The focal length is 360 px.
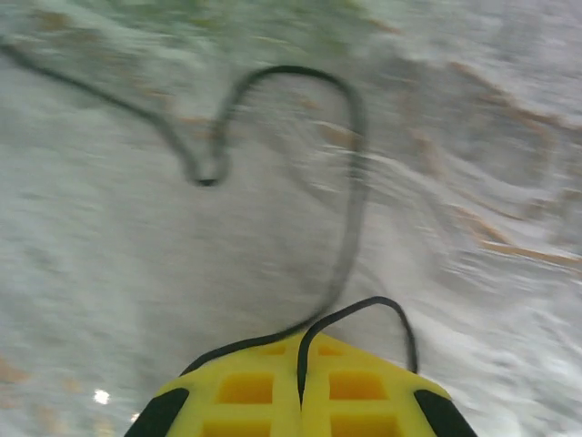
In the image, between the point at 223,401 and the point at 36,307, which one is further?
the point at 36,307

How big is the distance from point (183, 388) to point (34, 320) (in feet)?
0.173

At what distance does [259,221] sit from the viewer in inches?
3.83

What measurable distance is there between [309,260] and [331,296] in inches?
0.46

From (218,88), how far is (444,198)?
71 mm

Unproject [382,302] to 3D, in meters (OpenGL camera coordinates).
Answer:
(0.025, -0.024, -0.101)

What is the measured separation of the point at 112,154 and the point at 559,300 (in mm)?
137

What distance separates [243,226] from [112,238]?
3.4 centimetres

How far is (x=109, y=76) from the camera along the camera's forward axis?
0.093 meters

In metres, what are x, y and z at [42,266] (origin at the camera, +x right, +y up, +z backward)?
(-0.064, -0.012, -0.090)

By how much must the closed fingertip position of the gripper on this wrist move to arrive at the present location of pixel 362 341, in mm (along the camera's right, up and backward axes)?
(18, 0, -7)

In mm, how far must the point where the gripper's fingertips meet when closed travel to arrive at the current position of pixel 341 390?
22

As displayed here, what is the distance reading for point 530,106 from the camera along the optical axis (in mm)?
109

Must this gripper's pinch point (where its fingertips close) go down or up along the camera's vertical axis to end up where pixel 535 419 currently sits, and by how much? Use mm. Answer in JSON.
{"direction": "down", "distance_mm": 25}

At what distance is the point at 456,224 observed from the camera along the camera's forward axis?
0.344 feet

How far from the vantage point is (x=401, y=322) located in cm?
10.2

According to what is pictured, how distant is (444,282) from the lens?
0.341 ft

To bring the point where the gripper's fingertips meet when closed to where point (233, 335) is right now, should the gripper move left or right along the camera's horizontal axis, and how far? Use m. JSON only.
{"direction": "left", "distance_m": 0.018}

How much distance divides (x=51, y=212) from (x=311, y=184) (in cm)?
6.8

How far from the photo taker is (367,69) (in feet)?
0.336

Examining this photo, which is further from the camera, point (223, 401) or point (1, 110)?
point (1, 110)

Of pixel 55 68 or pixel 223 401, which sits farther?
pixel 55 68

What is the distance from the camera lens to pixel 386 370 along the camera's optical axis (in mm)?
70

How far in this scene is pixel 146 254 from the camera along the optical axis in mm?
93

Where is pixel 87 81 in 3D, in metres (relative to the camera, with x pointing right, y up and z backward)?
(-0.054, 0.036, -0.092)
